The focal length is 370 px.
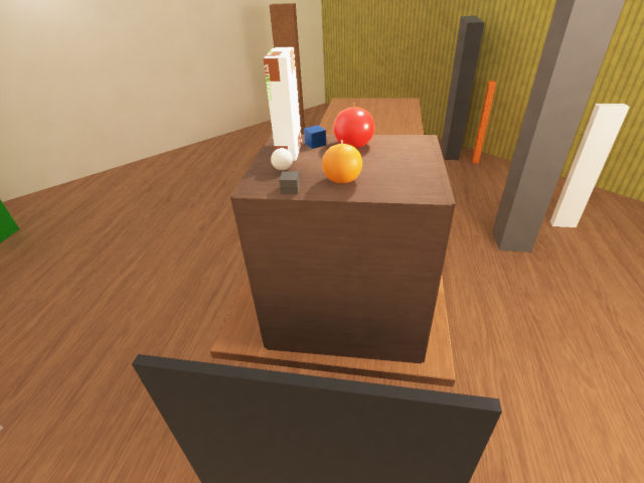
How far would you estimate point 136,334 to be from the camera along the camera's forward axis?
1.841 meters

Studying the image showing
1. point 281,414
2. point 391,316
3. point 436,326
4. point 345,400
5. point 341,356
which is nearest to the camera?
point 345,400

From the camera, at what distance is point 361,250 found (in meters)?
0.655

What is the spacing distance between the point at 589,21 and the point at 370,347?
1.632 meters

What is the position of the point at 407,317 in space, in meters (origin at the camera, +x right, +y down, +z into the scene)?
(0.169, 0.151, 0.741)

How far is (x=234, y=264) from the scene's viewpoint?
2241mm

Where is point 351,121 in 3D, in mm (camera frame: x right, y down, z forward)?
(57, -231, 715)

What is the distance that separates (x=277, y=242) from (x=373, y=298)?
218 millimetres

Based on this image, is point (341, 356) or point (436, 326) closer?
point (341, 356)

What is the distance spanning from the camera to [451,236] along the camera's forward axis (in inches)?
92.76

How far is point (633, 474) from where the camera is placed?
1.256 meters

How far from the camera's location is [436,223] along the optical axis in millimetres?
601

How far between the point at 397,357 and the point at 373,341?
7.3 cm

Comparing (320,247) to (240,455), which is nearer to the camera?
(320,247)

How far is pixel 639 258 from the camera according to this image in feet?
6.943

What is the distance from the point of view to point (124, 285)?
2.136 m

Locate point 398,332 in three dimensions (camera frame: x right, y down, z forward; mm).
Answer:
(159, 189, 771)

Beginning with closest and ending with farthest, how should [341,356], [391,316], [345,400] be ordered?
[345,400] → [391,316] → [341,356]

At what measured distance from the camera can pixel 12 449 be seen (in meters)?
1.420

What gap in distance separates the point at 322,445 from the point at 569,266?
1993 millimetres

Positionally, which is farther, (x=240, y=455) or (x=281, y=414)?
(x=240, y=455)

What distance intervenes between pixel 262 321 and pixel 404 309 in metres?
0.305

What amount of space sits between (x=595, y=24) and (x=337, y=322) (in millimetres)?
1662
